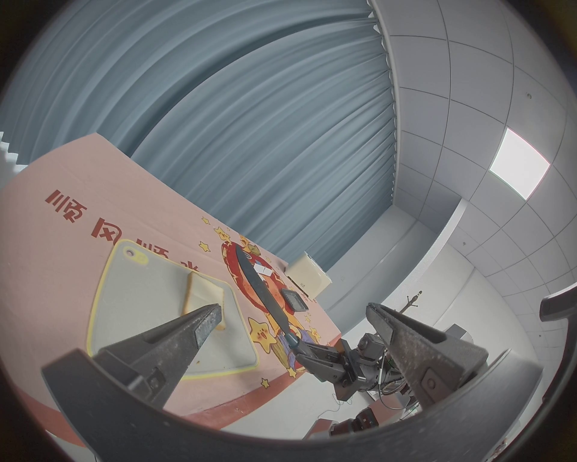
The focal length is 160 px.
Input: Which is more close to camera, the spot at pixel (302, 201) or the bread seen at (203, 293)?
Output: the bread seen at (203, 293)
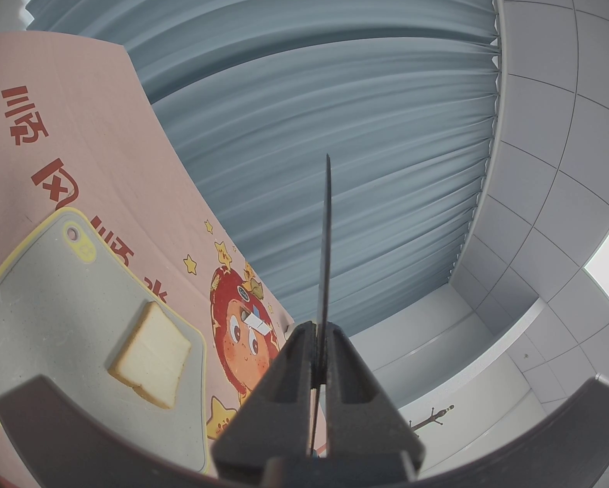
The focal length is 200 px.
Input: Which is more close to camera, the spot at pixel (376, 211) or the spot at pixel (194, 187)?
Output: the spot at pixel (194, 187)
